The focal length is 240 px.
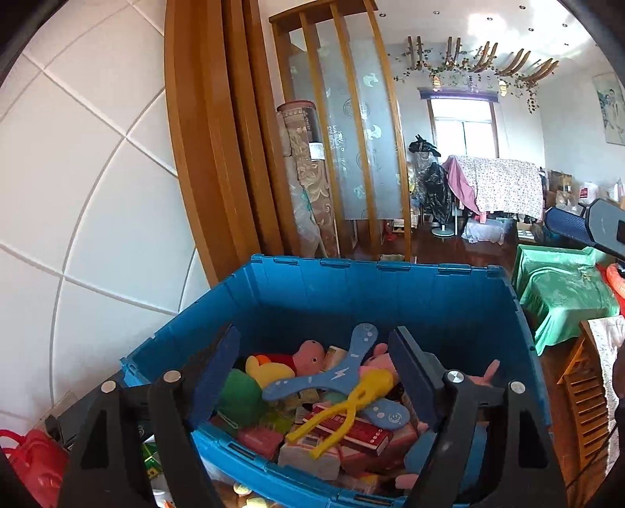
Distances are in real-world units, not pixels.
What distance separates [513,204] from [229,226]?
11.350 ft

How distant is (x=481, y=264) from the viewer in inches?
92.23

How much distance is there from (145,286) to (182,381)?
2.230ft

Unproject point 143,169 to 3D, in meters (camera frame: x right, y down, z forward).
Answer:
(-0.493, -0.278, 0.544)

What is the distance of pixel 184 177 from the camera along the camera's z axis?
0.598 meters

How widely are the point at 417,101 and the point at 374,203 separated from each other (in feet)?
10.172

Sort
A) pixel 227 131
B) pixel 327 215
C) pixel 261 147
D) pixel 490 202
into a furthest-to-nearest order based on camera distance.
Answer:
pixel 490 202, pixel 327 215, pixel 261 147, pixel 227 131

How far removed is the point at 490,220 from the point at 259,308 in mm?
3506

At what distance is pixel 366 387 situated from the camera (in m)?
0.319

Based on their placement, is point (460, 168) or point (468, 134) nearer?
point (460, 168)

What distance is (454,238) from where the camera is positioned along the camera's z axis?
3.148m

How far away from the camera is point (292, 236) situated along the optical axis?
106.0 cm

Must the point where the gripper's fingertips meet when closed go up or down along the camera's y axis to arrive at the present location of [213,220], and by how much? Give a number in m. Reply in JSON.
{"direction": "up", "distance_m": 0.171}

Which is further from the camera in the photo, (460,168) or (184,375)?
(460,168)

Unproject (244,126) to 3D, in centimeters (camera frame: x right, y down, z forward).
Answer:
(-23.3, -48.6, 72.5)

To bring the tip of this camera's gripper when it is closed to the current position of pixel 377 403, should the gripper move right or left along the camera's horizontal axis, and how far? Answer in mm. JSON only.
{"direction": "right", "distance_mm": 97}

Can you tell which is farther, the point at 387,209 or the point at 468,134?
the point at 468,134

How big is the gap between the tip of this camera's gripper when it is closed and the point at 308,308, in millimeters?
416

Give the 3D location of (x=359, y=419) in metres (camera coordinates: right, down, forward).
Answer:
(0.069, 0.223, 0.287)

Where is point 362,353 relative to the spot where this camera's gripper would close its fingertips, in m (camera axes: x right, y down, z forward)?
(0.095, 0.131, 0.285)

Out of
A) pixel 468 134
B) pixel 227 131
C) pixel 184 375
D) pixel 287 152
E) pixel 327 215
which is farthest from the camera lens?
pixel 468 134

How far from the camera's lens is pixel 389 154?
1193mm

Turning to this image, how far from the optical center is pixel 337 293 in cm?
49.3

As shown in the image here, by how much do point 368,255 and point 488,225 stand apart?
2.445m

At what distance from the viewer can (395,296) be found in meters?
0.437

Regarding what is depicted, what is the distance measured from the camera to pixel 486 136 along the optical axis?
2763 mm

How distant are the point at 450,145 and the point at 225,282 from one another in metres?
4.223
